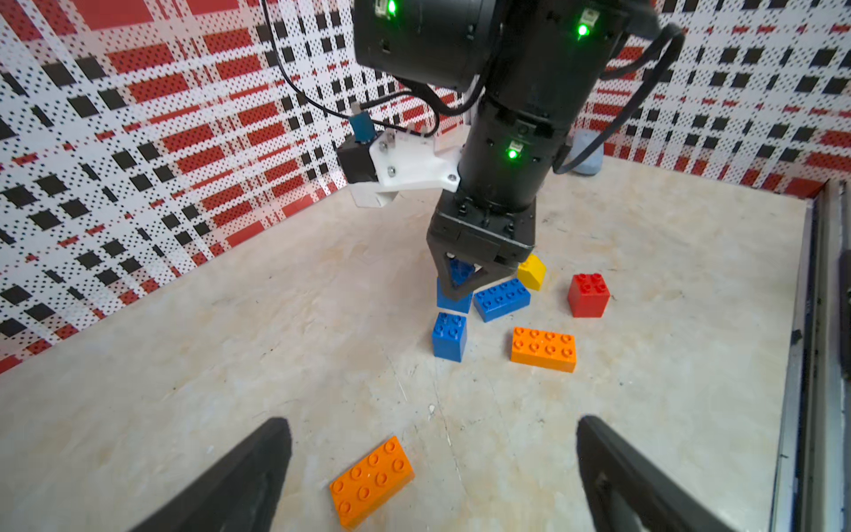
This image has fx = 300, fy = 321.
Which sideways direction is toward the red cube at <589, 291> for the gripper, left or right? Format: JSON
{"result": "right"}

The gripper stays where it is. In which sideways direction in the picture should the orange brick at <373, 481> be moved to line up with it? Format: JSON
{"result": "right"}

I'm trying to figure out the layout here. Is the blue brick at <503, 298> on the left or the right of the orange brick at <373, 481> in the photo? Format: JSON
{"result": "right"}

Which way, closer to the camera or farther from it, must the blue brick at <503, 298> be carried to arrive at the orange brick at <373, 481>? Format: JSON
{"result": "closer"}

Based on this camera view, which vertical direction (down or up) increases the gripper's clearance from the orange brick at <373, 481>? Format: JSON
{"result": "up"}

